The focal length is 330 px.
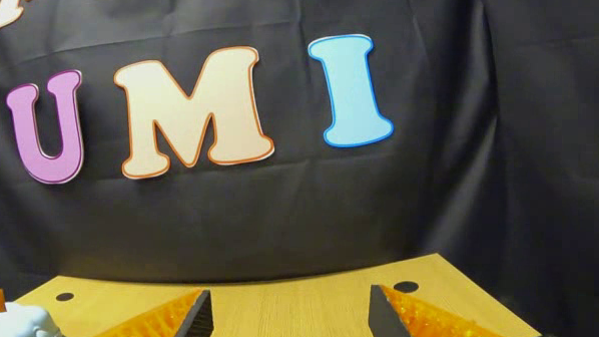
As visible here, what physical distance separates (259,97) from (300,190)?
0.256 m

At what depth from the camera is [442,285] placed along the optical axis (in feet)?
2.011

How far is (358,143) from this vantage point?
0.735m

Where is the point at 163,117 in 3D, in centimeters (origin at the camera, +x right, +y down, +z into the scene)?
(-31.3, -13.1, 68.9)

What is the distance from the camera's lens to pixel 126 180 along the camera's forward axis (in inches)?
27.03

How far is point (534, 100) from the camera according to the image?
0.665m

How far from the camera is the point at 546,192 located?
660 millimetres

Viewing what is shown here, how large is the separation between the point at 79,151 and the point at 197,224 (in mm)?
359

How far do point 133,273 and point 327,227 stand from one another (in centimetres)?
52.0

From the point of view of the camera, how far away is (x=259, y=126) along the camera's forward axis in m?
0.718

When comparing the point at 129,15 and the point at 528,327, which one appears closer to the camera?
the point at 528,327

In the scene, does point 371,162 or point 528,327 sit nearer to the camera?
point 528,327

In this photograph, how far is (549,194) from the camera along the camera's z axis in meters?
0.651

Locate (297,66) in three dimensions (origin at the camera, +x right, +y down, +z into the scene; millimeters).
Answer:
(-2, -273, 728)

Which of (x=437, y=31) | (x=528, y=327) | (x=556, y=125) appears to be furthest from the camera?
(x=437, y=31)

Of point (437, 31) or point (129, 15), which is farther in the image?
point (437, 31)

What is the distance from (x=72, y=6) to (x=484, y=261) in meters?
1.464

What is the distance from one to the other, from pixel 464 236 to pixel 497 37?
2.133 ft

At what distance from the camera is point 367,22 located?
2.433 ft

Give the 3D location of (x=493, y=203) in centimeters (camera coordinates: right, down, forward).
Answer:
(55.1, 11.7, 79.3)

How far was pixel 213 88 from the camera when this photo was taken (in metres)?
0.704

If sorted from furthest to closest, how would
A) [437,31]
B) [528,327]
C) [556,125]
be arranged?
1. [437,31]
2. [556,125]
3. [528,327]

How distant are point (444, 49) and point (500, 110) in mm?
261
